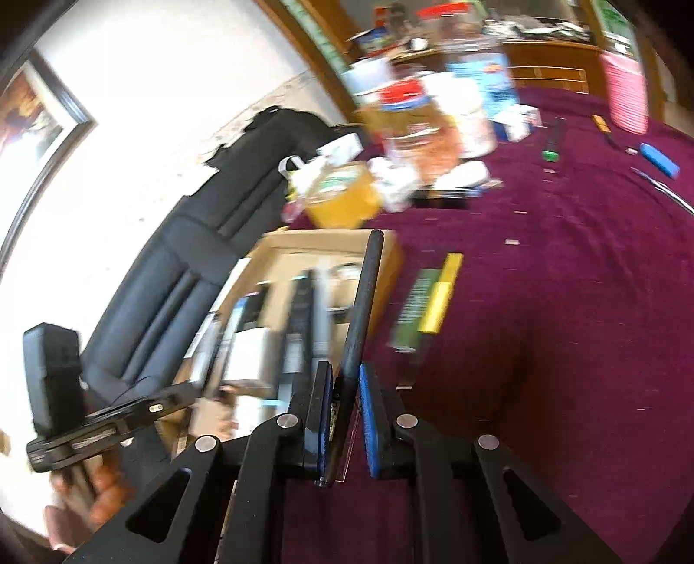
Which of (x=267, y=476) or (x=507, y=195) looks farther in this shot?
(x=507, y=195)

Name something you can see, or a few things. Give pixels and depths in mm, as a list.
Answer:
- black pen (362, 313): 135 mm

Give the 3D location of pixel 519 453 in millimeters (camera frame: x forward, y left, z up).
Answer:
(122, -114, -101)

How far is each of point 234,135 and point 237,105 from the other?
7.87 inches

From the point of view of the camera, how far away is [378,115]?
0.991 feet

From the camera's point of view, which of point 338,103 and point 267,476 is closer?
point 267,476

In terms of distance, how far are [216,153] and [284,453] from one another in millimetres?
1460

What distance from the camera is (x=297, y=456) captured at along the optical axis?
0.067 meters

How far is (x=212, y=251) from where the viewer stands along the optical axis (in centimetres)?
103.1

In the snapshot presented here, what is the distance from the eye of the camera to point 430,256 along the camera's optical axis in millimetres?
253

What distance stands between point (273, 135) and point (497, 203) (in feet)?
4.077

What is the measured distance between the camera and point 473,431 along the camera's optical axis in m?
0.149

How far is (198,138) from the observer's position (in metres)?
1.064

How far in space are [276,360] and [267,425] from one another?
0.179 m

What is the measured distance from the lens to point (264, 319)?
31.2cm

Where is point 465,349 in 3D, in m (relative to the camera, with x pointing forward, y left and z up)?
(0.185, -0.093, -0.039)

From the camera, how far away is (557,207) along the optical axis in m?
0.198
